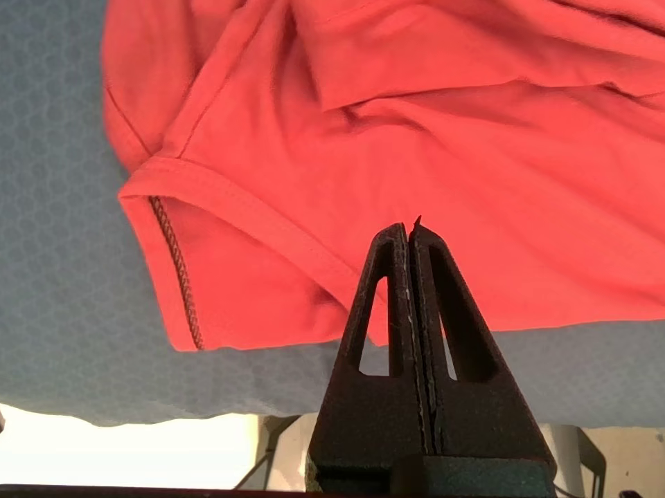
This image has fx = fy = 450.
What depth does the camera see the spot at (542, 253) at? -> 0.208 meters
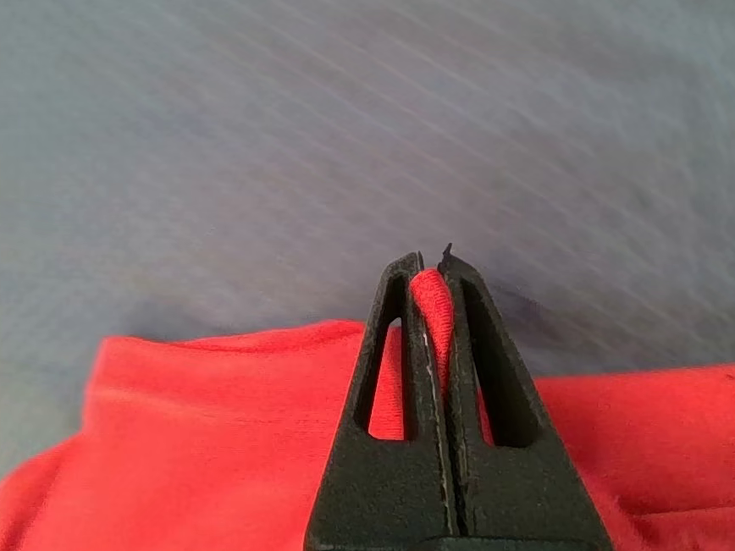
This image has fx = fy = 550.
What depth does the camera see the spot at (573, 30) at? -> 0.123 meters
